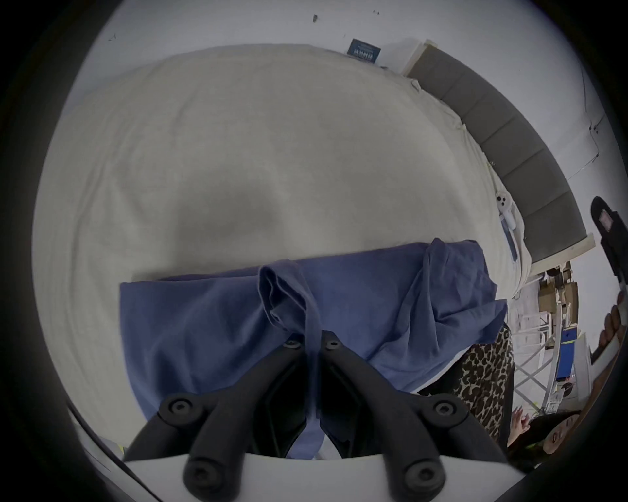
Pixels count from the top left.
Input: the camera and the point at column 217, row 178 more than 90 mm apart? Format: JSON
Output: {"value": true}
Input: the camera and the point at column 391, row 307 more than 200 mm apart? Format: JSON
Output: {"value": false}
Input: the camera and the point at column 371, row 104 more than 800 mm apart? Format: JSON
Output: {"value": false}
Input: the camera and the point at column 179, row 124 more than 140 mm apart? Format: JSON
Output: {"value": true}
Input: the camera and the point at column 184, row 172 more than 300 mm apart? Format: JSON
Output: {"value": false}
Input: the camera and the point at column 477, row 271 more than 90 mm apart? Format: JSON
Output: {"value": true}
